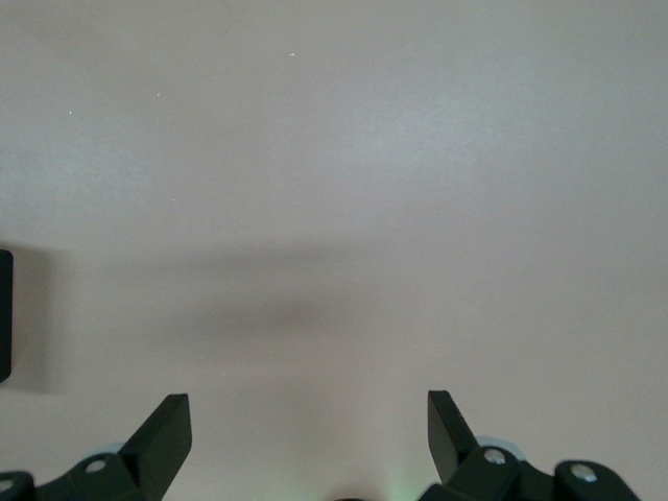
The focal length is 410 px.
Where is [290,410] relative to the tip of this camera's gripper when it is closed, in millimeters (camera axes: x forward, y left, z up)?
(500, 65, -202)

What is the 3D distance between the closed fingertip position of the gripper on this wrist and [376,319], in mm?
474

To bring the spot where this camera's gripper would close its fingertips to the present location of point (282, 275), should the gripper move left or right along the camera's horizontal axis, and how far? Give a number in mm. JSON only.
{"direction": "left", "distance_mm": 73}

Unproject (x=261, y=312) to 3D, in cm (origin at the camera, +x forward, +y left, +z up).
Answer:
(63.9, 11.9, -9.6)

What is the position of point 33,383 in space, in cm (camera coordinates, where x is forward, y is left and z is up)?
(68.4, 51.7, -22.5)

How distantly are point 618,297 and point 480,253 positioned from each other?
0.719 ft

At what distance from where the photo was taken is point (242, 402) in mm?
666

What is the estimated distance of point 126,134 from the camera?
0.60 m

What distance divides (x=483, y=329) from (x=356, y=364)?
0.21 m

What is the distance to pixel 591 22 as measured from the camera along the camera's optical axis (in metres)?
0.54

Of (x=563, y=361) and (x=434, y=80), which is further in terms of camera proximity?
(x=563, y=361)

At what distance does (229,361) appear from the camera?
2.151 feet

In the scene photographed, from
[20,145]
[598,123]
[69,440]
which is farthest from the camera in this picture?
[69,440]

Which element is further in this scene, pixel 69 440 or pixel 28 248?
pixel 69 440

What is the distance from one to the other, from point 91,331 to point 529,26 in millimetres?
807

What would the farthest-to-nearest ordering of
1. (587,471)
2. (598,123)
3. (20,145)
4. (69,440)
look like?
(69,440) > (20,145) > (598,123) > (587,471)

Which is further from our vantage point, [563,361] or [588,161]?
[563,361]

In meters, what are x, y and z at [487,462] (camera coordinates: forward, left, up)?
(0.101, -0.038, -0.053)

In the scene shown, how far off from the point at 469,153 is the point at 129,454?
56.3cm

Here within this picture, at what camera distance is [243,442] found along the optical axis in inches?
26.68

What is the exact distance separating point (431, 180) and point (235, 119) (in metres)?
0.30

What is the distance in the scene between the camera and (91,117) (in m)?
0.60

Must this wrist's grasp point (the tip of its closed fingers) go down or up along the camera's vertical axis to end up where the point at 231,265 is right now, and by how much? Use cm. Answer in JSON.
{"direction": "up", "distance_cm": 3.9}

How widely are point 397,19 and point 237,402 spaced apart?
2.073 feet

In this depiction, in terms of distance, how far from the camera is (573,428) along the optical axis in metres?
0.64

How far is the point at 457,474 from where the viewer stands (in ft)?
0.34

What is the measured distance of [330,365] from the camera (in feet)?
2.12
